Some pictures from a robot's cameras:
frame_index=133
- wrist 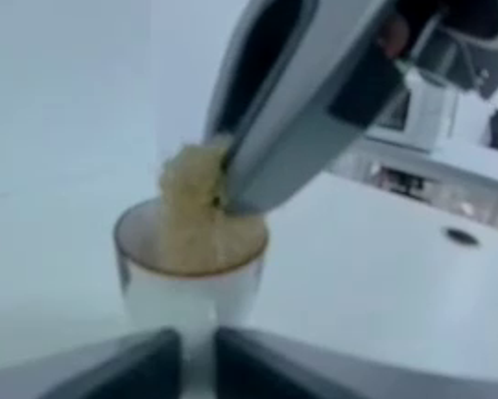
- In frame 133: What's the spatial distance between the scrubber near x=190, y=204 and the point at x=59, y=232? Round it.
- I get 26 cm.
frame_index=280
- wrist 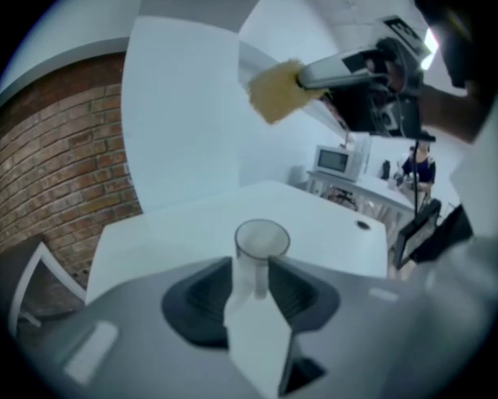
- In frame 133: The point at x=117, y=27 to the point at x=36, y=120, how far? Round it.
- Looks like 20 cm.
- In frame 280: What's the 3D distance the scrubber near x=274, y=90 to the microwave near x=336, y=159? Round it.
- 116 cm
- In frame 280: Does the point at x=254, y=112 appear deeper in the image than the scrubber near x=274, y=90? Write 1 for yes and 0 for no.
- 1
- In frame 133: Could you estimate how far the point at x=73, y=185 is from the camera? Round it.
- Looks like 38 cm.
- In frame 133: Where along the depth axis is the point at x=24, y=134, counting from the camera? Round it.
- Approximately 32 cm.
